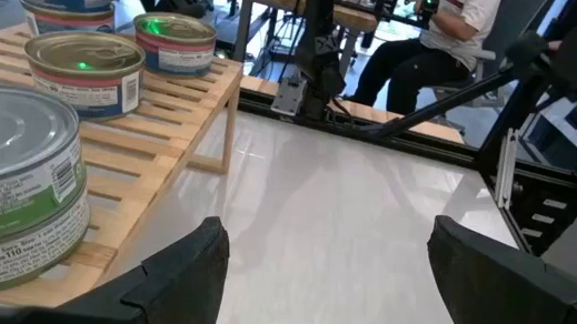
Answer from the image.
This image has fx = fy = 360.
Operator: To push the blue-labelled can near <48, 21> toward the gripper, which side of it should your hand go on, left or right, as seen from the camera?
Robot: left
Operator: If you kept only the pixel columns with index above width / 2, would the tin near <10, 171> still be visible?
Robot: no
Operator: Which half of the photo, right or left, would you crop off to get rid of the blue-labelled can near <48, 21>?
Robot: left
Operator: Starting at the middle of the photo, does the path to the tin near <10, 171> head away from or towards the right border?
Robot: away from
